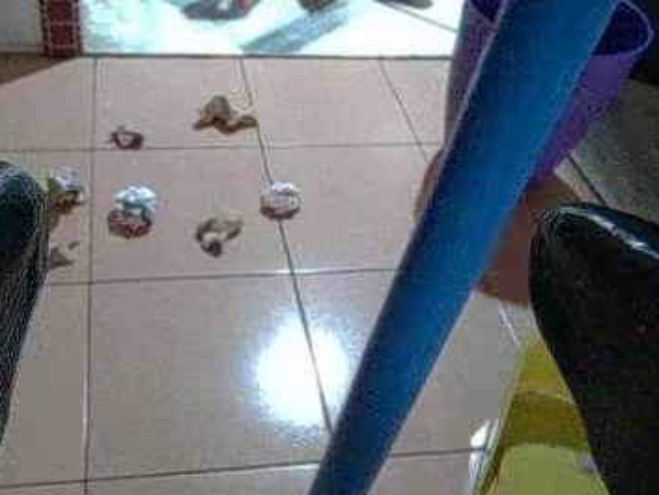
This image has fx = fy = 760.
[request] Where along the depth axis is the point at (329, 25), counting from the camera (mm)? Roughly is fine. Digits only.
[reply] 1484
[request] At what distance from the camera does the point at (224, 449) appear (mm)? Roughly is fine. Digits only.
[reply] 877
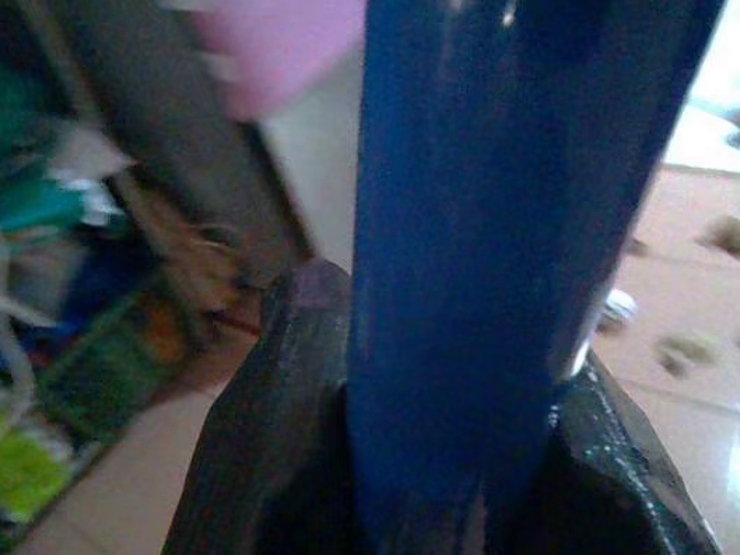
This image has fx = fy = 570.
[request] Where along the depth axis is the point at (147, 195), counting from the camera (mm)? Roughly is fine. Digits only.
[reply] 936
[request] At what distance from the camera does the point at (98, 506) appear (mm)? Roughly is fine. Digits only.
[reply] 904
